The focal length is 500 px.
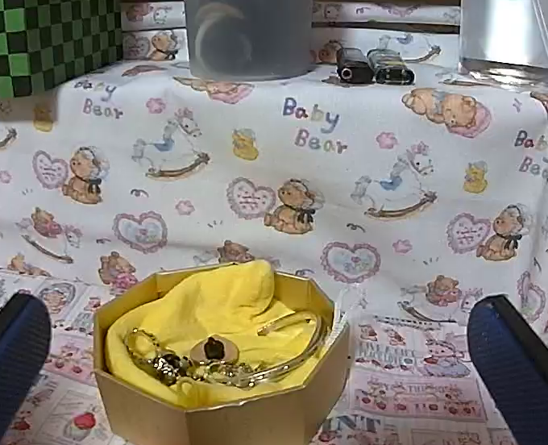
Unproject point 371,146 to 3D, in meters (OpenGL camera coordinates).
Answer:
(0.053, 0.040, -0.259)

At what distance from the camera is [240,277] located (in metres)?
0.282

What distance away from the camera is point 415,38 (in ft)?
1.104

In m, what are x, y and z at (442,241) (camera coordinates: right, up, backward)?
(0.098, -0.013, -0.278)

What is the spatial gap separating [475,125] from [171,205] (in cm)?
18.4

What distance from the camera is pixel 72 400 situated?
231 mm

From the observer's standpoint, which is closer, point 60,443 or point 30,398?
point 60,443

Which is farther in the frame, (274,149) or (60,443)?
(274,149)

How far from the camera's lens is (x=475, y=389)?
247 mm

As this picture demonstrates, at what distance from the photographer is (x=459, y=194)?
0.265 metres

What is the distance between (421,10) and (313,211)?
0.587 ft

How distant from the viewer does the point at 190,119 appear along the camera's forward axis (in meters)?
0.275

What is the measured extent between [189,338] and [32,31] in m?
0.197

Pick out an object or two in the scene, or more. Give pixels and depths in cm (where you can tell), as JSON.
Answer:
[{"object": "gold chain", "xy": [176, 365]}, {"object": "jewelry box", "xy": [220, 414], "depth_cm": 18.4}, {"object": "thin bangle", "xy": [296, 333]}]

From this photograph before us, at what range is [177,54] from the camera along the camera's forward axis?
36.4 cm

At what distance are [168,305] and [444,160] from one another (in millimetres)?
171

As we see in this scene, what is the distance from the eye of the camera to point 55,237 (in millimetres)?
322

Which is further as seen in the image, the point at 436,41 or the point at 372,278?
the point at 436,41
